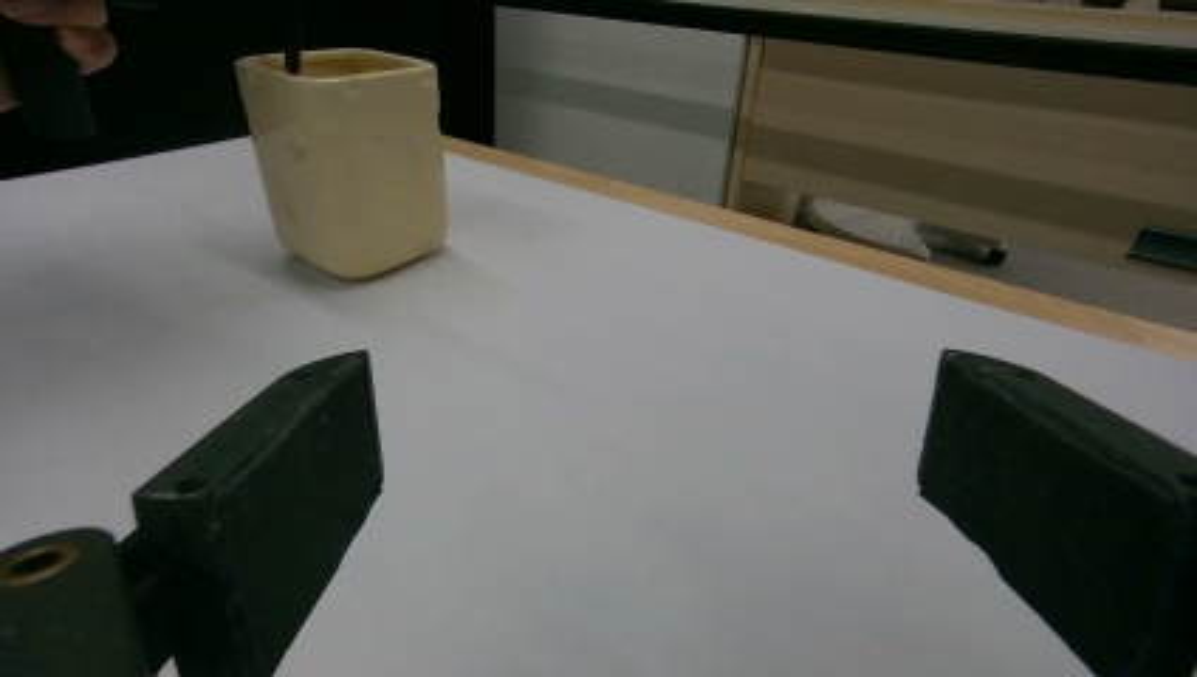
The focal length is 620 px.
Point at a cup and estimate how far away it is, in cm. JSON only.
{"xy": [343, 119], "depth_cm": 29.6}
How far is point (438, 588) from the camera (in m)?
0.184
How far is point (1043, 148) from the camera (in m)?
1.144
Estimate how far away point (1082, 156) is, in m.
1.114
